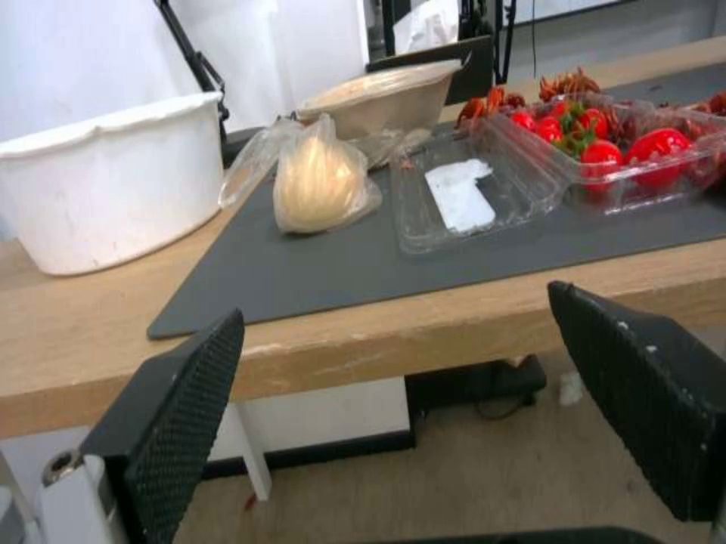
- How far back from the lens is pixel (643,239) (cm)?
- That's 20.4 cm.
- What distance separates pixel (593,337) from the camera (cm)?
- About 9.5 cm.
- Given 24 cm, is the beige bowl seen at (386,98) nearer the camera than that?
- No.
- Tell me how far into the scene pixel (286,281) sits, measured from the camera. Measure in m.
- 0.252 m, roughly.
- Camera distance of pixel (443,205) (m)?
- 0.280 m or so.
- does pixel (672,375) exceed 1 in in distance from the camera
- Yes.
